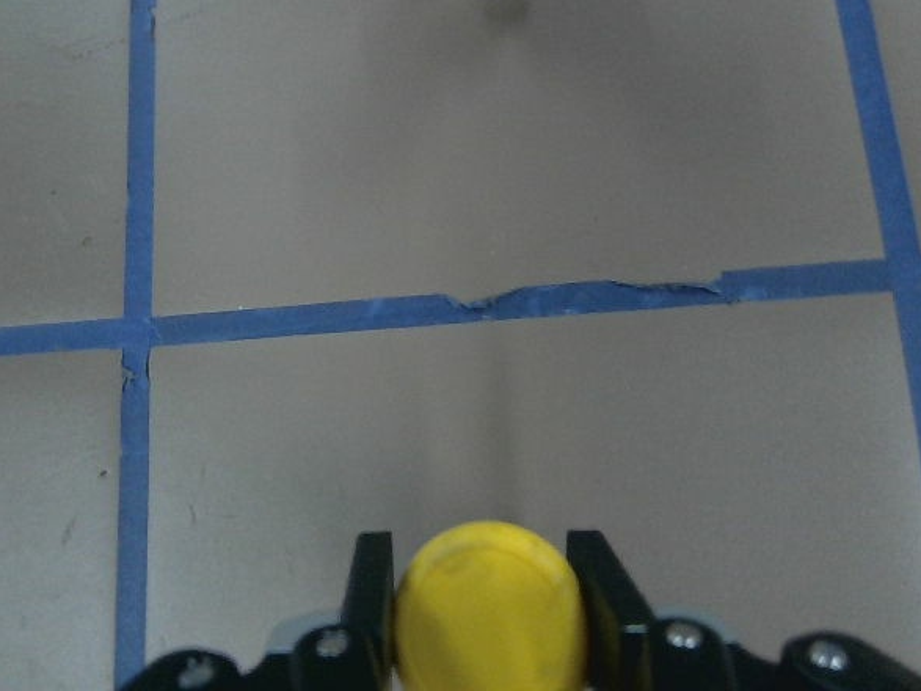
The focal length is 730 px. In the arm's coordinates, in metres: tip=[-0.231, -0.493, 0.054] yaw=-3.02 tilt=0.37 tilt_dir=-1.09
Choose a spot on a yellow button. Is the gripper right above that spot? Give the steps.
Yellow button: pixel (488, 600)
Where the gripper would land: (481, 579)
Gap right in the picture ~ 0.003 m
Gap up in the picture ~ -0.001 m
Picture right, in the arm's axes = (cos(yaw), sin(yaw)) = (cos(-3.02), sin(-3.02)) = (-0.993, -0.121)
Picture up, in the arm's axes = (-sin(yaw), cos(yaw)) = (0.121, -0.993)
Move = gap right * picture right + gap up * picture up = 0.003 * (-0.993, -0.121) + (-0.001) * (0.121, -0.993) = (-0.003, 0.001) m
Target = tip + move = (-0.231, -0.493) + (-0.003, 0.001) = (-0.234, -0.492) m
Distance to move = sqrt((-0.003)**2 + 0.001**2) = 0.003 m
Lined up (within 0.02 m)? 0.003 < 0.02, so yes
